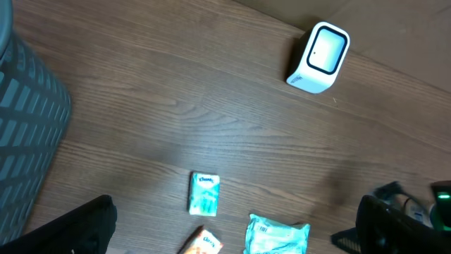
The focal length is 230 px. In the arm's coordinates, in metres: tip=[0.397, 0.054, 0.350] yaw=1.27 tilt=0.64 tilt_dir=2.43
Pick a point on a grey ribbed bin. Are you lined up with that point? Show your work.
Grey ribbed bin: pixel (35, 98)
Spot straight below the gripper: (172, 166)
Offset right in the image ≈ -0.160 m
Offset up in the image ≈ 0.082 m
Image right, in the arm's axes = (cos(yaw), sin(yaw)) = (cos(1.27), sin(1.27)) = (0.296, 0.955)
Image up, in the arm's axes = (-sin(yaw), cos(yaw)) = (-0.955, 0.296)
Move = offset right * image right + offset up * image up = -0.160 * (0.296, 0.955) + 0.082 * (-0.955, 0.296) = (-0.126, -0.129) m
Target = tip + move = (0.397, 0.054) + (-0.126, -0.129) = (0.271, -0.075) m
Length of the move = sqrt((-0.126)^2 + (-0.129)^2) = 0.180 m
Lined up (within 0.02 m)? 0.180 >= 0.02, so no
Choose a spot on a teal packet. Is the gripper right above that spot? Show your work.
Teal packet: pixel (273, 238)
Spot straight below the gripper: (172, 166)
Offset right in the image ≈ 0.202 m
Offset up in the image ≈ -0.144 m
Image right, in the arm's axes = (cos(yaw), sin(yaw)) = (cos(1.27), sin(1.27)) = (0.296, 0.955)
Image up, in the arm's axes = (-sin(yaw), cos(yaw)) = (-0.955, 0.296)
Move = offset right * image right + offset up * image up = 0.202 * (0.296, 0.955) + (-0.144) * (-0.955, 0.296) = (0.197, 0.150) m
Target = tip + move = (0.397, 0.054) + (0.197, 0.150) = (0.594, 0.204) m
Length of the move = sqrt(0.197^2 + 0.150^2) = 0.248 m
Lined up (within 0.02 m)? 0.248 >= 0.02, so no
